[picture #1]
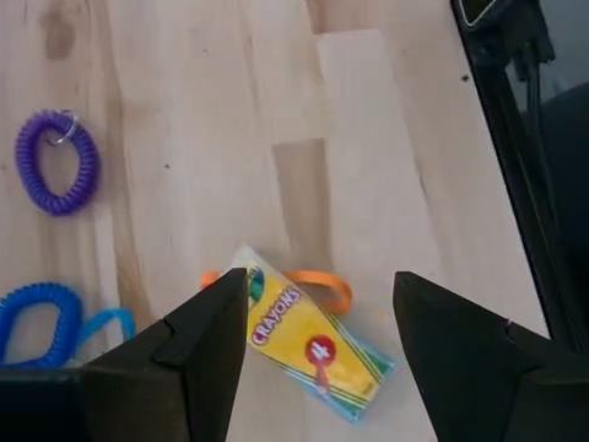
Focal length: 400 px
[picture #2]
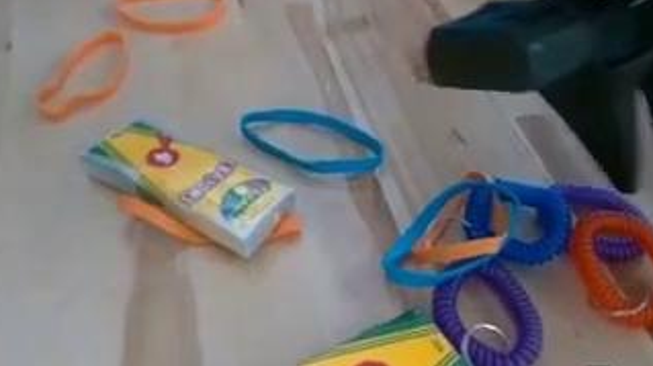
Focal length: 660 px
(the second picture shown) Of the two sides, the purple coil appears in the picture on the right.
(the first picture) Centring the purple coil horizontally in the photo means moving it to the right.
